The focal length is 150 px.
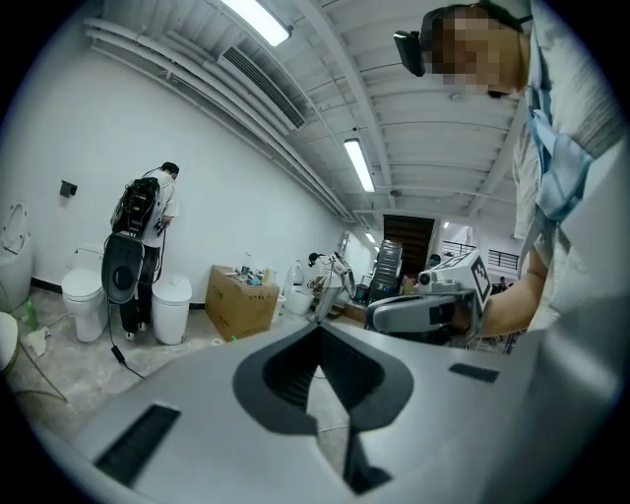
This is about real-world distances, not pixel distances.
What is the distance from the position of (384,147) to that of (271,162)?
68.99 inches

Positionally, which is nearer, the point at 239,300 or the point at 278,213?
the point at 239,300

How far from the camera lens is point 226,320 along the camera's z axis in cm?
134.6

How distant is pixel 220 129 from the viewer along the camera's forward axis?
4.678 feet

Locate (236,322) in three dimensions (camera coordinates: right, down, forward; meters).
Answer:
(-0.778, 0.718, 1.310)

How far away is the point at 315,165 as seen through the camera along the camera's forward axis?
2.683 m

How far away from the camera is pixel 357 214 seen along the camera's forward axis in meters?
3.820

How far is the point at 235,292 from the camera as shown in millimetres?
1343

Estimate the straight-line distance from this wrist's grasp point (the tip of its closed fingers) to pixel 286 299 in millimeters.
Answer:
2915

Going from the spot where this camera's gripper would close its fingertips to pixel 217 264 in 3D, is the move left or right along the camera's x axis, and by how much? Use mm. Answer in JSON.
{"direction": "left", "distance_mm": 1337}

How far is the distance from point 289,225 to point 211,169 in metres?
1.650

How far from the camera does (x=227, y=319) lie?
4.401ft

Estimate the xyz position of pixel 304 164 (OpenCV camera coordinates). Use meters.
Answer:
(-0.156, -1.397, 2.208)

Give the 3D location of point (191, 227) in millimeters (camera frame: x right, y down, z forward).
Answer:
(-1471, -277, 1475)

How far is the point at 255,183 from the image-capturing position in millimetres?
2079

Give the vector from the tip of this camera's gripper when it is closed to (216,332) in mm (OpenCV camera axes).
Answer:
(-1108, 860, 1257)

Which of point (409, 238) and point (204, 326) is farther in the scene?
point (409, 238)

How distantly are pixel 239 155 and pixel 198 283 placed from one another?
184.1cm

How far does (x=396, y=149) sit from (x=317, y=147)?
1225 millimetres

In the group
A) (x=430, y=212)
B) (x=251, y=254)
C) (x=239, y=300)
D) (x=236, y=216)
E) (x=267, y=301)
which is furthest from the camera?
(x=430, y=212)

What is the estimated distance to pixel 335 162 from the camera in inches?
96.50

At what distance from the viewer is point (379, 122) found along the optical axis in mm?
1395

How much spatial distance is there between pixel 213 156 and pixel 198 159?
20.4cm

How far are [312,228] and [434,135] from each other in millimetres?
2834

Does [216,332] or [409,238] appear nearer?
[216,332]

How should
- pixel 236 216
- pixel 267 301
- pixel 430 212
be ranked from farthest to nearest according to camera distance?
pixel 430 212 → pixel 236 216 → pixel 267 301

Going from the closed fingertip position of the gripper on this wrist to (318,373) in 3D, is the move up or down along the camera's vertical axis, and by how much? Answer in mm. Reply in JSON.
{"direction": "down", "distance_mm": 1145}
